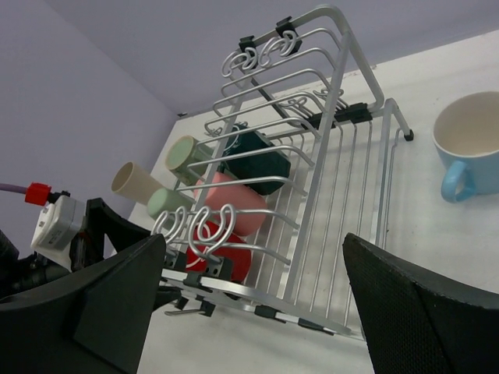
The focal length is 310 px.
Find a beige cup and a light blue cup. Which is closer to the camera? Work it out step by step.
Beige cup: pixel (134, 183), depth ≈ 70.7 cm
Light blue cup: pixel (466, 126), depth ≈ 33.8 cm
Compare the depths: 33.8 < 70.7
Answer: light blue cup
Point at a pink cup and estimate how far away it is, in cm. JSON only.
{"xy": [238, 195], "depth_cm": 45.8}
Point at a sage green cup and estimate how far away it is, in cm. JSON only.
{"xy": [184, 152], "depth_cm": 53.0}
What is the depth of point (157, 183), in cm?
77.3
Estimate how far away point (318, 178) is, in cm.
26.3
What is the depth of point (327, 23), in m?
0.580
